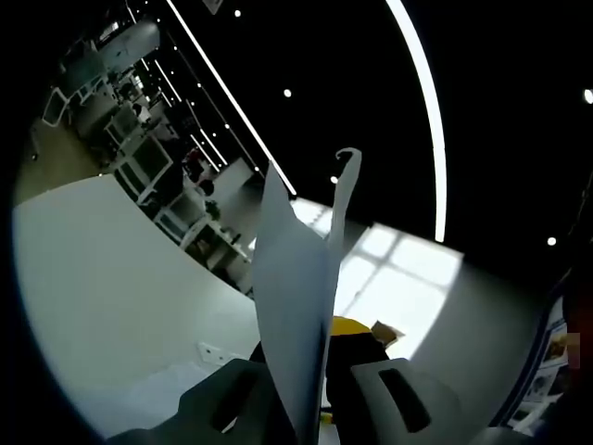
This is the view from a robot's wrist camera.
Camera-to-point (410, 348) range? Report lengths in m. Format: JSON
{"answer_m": 1.81}

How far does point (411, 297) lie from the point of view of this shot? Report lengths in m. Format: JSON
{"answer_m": 2.27}

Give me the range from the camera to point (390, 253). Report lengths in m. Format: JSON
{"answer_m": 2.88}

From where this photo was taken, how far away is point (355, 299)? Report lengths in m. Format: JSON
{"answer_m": 2.61}

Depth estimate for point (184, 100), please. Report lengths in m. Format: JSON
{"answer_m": 1.66}

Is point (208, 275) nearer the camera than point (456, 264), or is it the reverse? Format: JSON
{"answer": "point (208, 275)"}

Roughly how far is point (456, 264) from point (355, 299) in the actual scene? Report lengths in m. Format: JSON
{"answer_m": 1.59}

